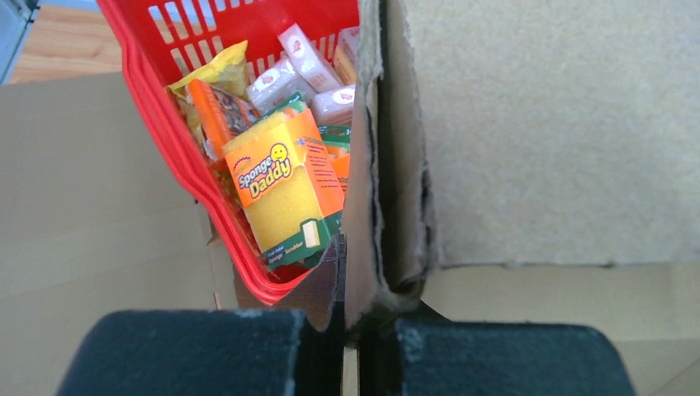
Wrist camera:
(1) Need to know if the point at (542, 81) is further from the camera than the point at (305, 43). Yes or no?
Solution: no
(2) Estimate depth: the point at (174, 285).
Solution: It's 43.4 centimeters away.
(3) Compare the depth of the point at (138, 261) and the point at (273, 254). Which is farther?
Solution: Farther: the point at (138, 261)
(4) Has the point at (612, 105) got more than 12 centimeters of space between it and the camera? Yes or no?
Solution: no
(5) distance from camera to the point at (595, 50)?
Solution: It's roughly 6.8 centimeters from the lens.
